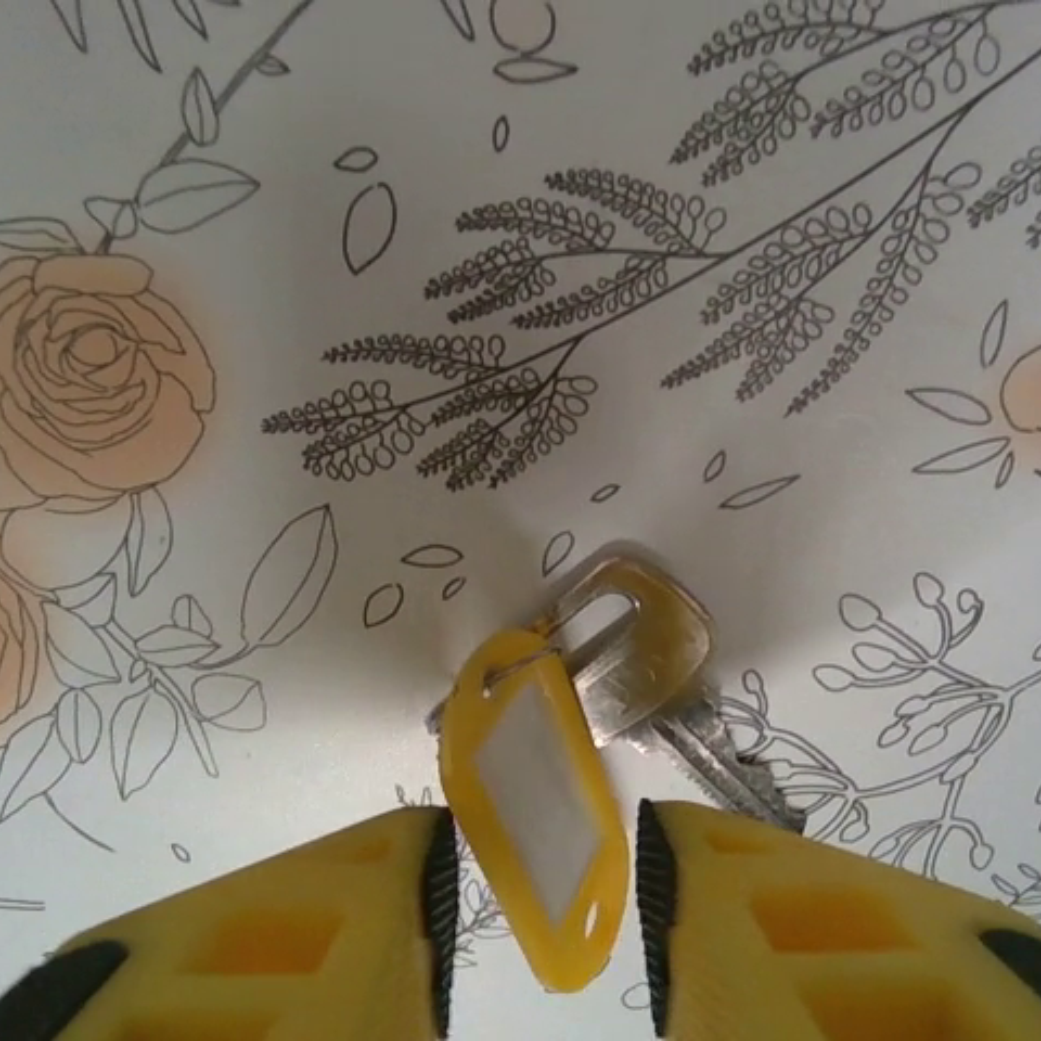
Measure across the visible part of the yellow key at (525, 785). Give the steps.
Physical size ≈ 4.4 cm
Opposite edges: (475, 652), (597, 974)
Size in the image = sqrt((597 - 475)^2 + (974 - 652)^2) = 344 px
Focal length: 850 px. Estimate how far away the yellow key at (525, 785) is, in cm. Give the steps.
Depth = focal length * physical size / size in the image = 850 * 4.4 / 344 = 10.9 cm
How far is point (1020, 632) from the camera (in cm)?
10.6
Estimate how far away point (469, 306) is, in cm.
8.7
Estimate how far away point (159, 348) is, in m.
0.09
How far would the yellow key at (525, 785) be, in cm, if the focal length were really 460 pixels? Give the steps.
Depth = focal length * physical size / size in the image = 460 * 4.4 / 344 = 5.9 cm
